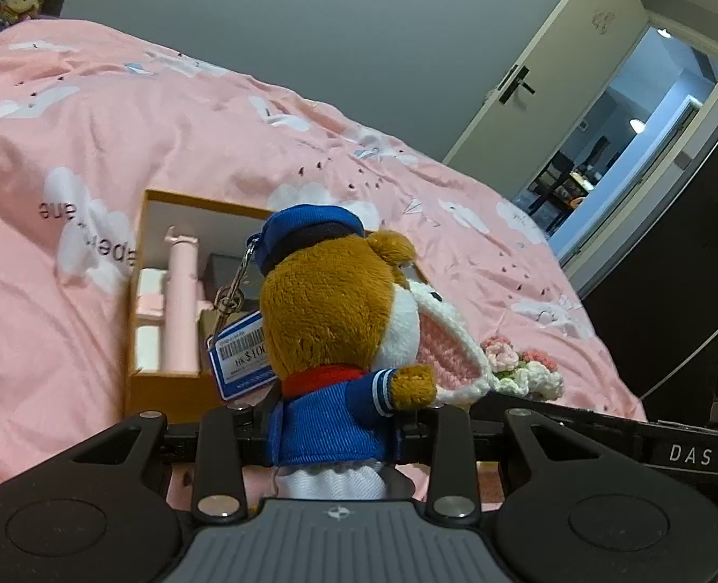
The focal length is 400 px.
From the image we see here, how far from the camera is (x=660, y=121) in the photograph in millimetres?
2474

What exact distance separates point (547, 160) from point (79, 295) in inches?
107.90

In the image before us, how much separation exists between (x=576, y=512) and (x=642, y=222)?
2331 mm

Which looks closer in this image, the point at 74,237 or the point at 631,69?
the point at 74,237

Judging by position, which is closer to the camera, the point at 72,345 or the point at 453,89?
the point at 72,345

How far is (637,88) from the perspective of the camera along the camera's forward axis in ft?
10.845

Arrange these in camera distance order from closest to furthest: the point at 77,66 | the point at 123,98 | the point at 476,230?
the point at 123,98, the point at 77,66, the point at 476,230

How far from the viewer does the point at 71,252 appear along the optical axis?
308 millimetres

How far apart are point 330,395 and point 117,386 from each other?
269 mm

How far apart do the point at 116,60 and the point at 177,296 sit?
2.108 feet

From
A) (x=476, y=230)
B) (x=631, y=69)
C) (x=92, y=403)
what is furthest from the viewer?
(x=631, y=69)

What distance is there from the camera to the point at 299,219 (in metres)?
0.146

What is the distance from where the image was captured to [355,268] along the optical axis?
0.126 meters

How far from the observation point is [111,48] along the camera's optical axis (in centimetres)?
63.1

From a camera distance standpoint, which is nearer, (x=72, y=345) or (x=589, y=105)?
(x=72, y=345)

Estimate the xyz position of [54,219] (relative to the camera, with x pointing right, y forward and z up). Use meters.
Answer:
(-0.296, 0.304, 0.072)

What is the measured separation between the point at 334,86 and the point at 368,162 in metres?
1.302

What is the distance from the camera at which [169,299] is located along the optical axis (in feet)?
1.037

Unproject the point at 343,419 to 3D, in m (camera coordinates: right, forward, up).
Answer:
(-0.004, 0.103, -0.034)

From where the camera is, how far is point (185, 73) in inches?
28.41

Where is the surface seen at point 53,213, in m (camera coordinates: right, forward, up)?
(-0.295, 0.301, 0.078)

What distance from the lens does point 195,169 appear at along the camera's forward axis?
452 millimetres

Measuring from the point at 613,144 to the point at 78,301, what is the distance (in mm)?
5039
